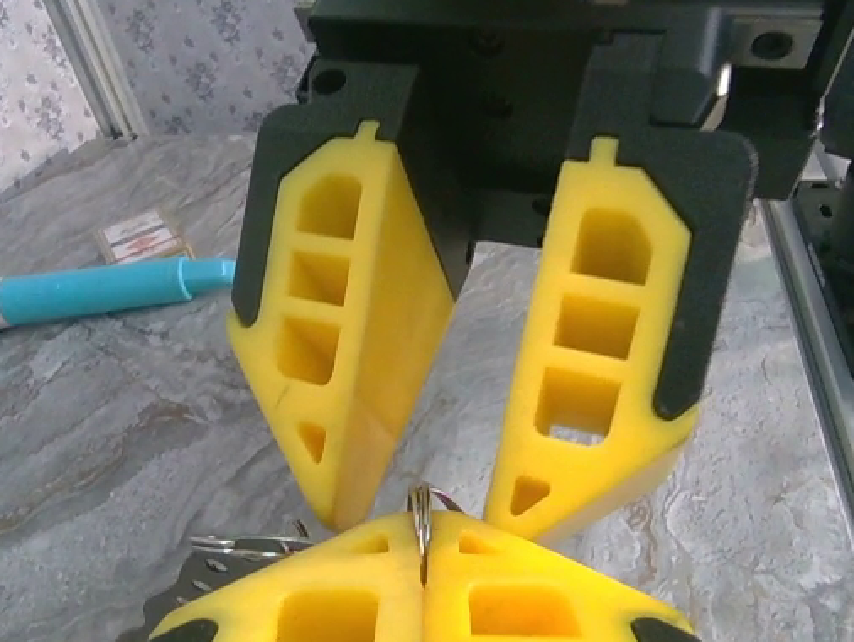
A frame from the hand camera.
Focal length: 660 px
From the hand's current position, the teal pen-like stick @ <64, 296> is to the left.
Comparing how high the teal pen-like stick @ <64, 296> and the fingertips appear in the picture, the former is higher.
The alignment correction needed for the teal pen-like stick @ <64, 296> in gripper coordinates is 25 centimetres to the left and 12 centimetres down.
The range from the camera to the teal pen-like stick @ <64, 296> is 47 centimetres.
